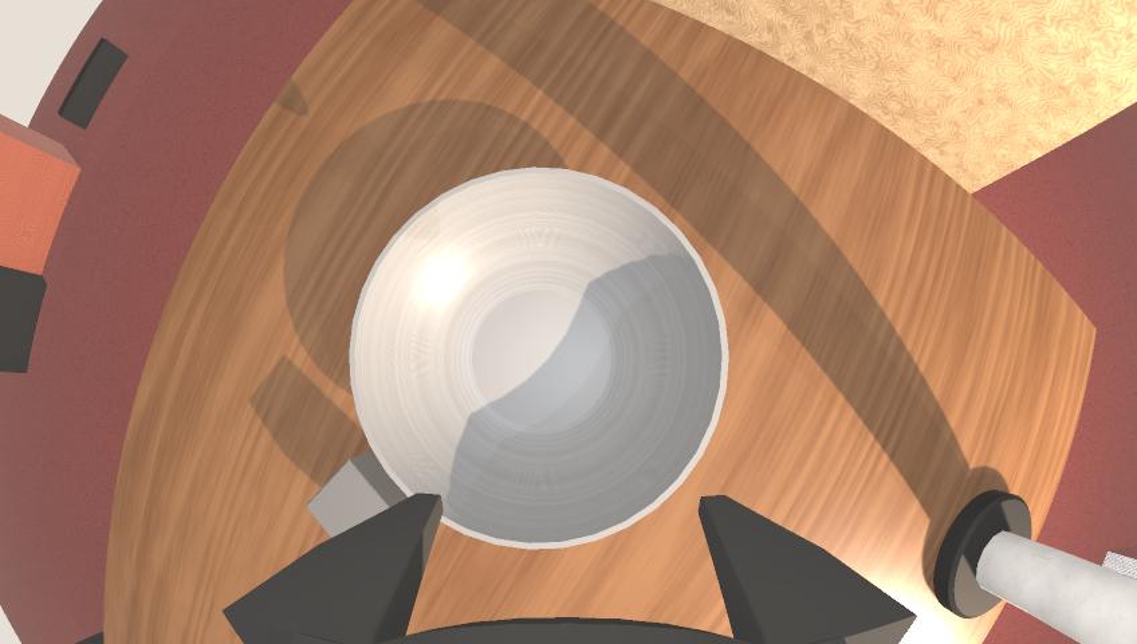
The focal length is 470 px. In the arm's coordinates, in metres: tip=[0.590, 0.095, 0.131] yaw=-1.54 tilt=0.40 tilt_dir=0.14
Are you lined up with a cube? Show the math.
Cube: at (354, 494)
Spot straight below the gripper: (582, 437)
Gap right in the image ≈ -0.106 m
Gap up in the image ≈ -0.028 m
Image right, in the arm's axes = (cos(yaw), sin(yaw)) = (cos(-1.54), sin(-1.54)) = (0.031, -1.000)
Image up, in the arm's axes = (-sin(yaw), cos(yaw)) = (1.000, 0.031)
Move = gap right × image right + gap up × image up = -0.106 × (0.031, -1.000) + (-0.028) × (1.000, 0.031) = (-0.031, 0.105) m
New position = tip + move = (0.590, 0.095) + (-0.031, 0.105) = (0.559, 0.200) m
Length of the move = √((-0.031)² + 0.105²) = 0.109 m
Lined up (within 0.02 m)? 0.109 ≥ 0.02, so no
